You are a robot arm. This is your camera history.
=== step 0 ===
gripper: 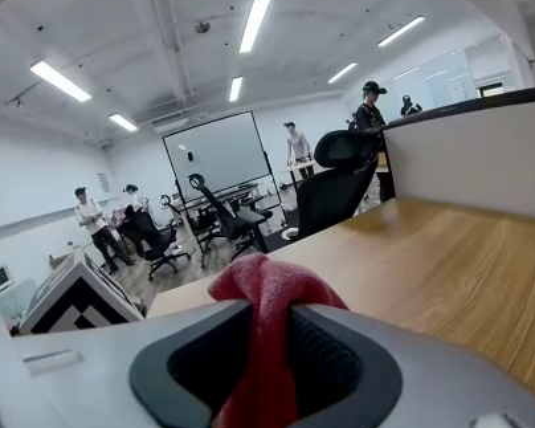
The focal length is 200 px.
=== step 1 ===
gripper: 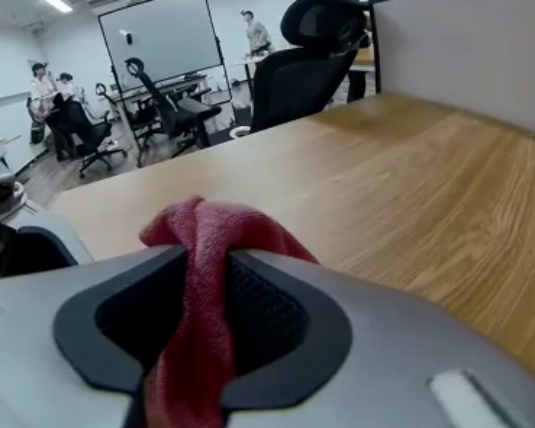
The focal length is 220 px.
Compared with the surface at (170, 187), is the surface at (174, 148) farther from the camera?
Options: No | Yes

Yes

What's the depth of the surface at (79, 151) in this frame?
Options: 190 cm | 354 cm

190 cm

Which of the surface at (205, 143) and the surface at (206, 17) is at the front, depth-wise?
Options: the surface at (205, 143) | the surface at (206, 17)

the surface at (205, 143)

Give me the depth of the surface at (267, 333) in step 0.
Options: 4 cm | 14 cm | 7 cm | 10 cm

10 cm

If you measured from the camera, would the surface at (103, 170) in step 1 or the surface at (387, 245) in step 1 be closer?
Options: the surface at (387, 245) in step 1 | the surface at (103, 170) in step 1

the surface at (387, 245) in step 1

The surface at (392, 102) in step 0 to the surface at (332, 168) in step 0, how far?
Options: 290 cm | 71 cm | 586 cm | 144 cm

586 cm

